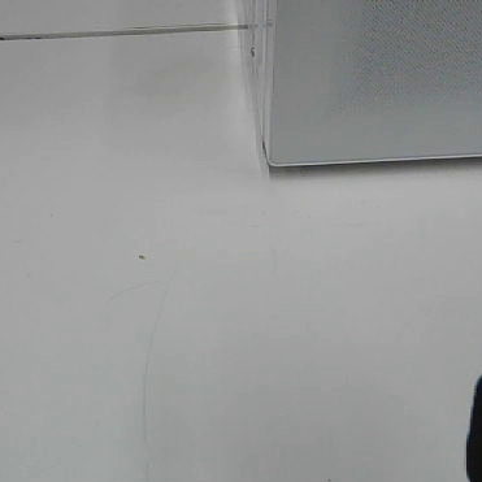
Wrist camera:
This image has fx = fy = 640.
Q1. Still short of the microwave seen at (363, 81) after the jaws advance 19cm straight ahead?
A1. yes

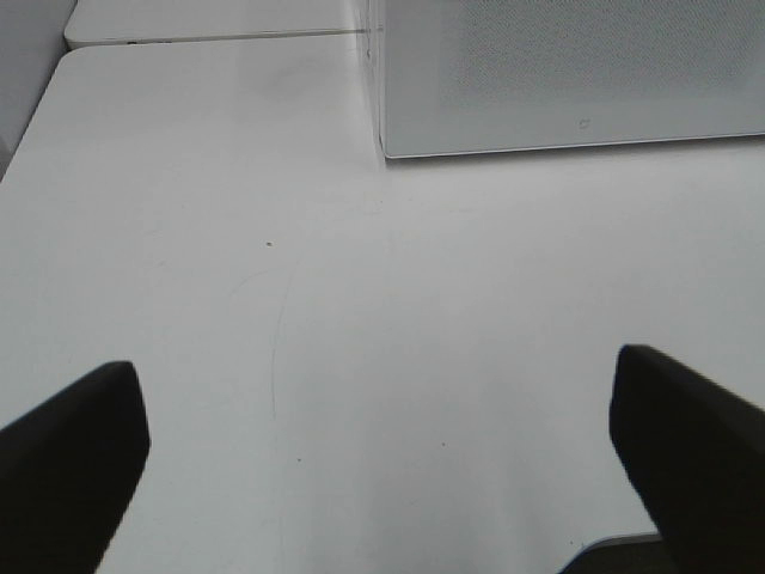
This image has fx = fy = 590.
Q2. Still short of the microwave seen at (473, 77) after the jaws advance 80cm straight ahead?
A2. no

